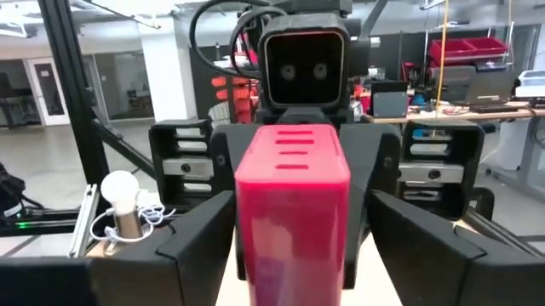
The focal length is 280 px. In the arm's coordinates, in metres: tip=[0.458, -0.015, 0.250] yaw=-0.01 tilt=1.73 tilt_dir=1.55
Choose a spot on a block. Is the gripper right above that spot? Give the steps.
Block: at (292, 212)
Going straight down, the gripper lands at: (300, 201)
Gap right in the picture ≈ -0.006 m
Gap up in the picture ≈ -0.039 m
Picture right, in the arm's axes = (cos(yaw), sin(yaw)) = (cos(-0.01), sin(-0.01)) = (1.000, -0.010)
Picture up, in the arm's axes = (-sin(yaw), cos(yaw)) = (0.010, 1.000)
Move = gap right × picture right + gap up × picture up = -0.006 × (1.000, -0.010) + (-0.039) × (0.010, 1.000) = (-0.006, -0.039) m
New position = tip + move = (0.458, -0.015) + (-0.006, -0.039) = (0.452, -0.054) m
Distance to move = √((-0.006)² + (-0.039)²) = 0.039 m
Lined up (within 0.02 m)? 0.039 ≥ 0.02, so no
